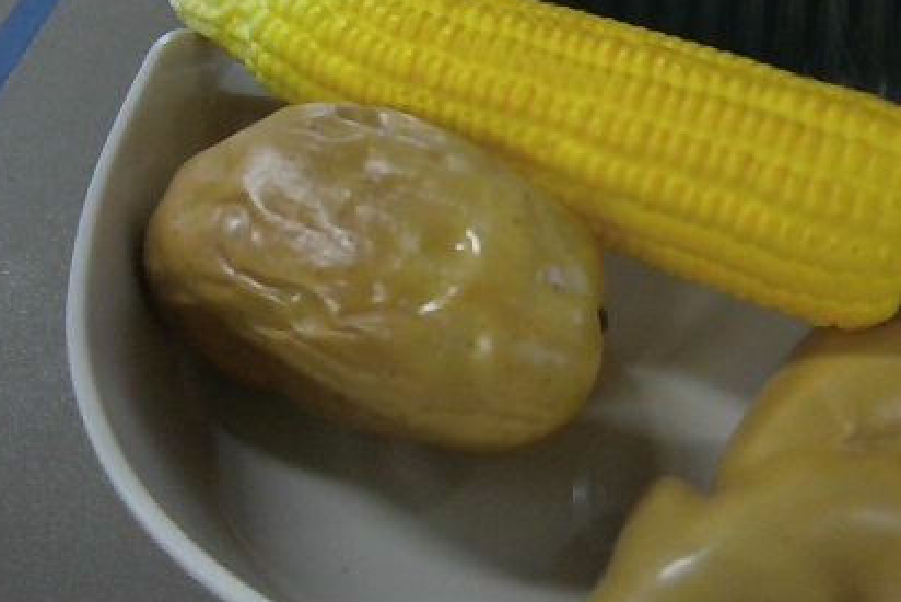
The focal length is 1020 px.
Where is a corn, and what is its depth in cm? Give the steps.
Location: (600, 125)
Edges: (597, 224), (663, 36)
Apparent size = sqrt((663 - 597)**2 + (224 - 36)**2) = 199 px
Real size ~ 3.8 cm
Distance = focal length * real size / apparent size = 1020 * 3.8 / 199 = 19.5 cm
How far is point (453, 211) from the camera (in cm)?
17.4
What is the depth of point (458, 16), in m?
0.198
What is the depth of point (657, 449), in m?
0.215
